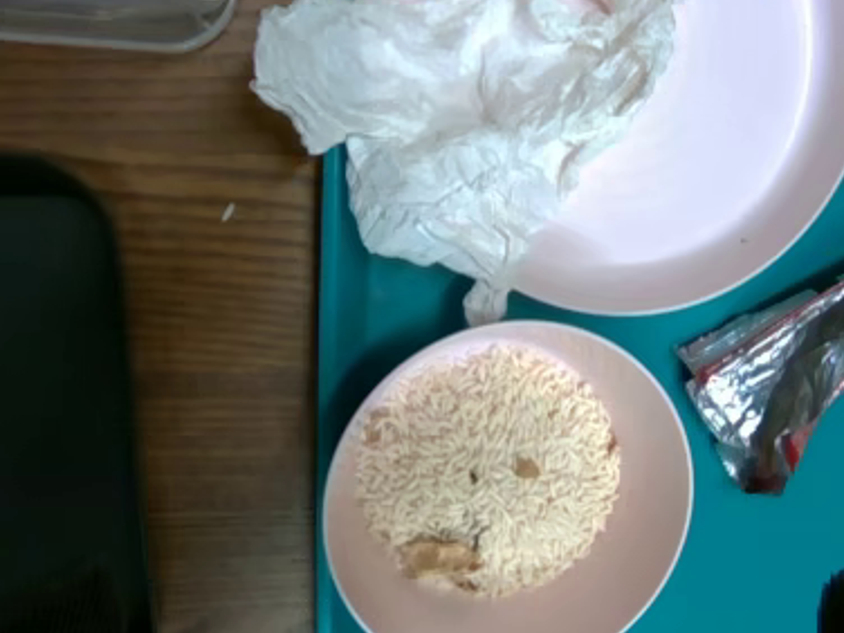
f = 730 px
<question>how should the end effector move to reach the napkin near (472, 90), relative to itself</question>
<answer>Right 0 mm / up 41 mm / forward 175 mm</answer>
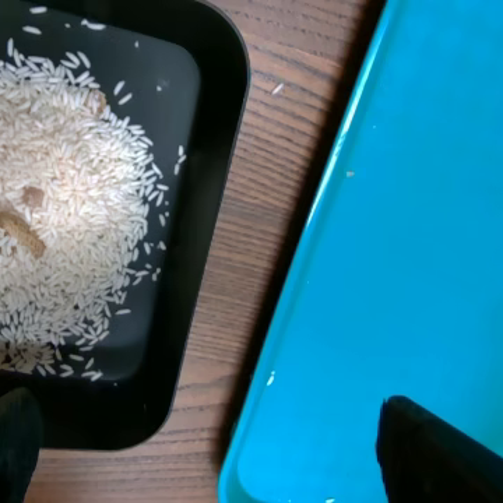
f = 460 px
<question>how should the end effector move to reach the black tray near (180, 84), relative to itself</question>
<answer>Left 12 mm / up 51 mm / forward 140 mm</answer>
